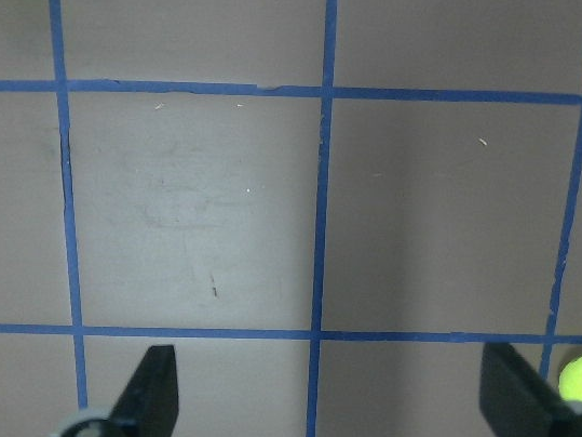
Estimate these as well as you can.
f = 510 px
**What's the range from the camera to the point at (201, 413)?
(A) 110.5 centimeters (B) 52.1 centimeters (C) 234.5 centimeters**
B

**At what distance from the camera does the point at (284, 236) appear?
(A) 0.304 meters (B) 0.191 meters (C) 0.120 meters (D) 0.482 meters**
D

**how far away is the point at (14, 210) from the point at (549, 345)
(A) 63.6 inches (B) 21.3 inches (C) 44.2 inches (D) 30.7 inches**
B

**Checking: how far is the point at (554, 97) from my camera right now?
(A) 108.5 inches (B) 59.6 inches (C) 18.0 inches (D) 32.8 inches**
C

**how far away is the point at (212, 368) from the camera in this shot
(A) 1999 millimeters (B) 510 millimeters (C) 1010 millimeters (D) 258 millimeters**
B

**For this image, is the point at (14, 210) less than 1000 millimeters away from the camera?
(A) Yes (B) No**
A

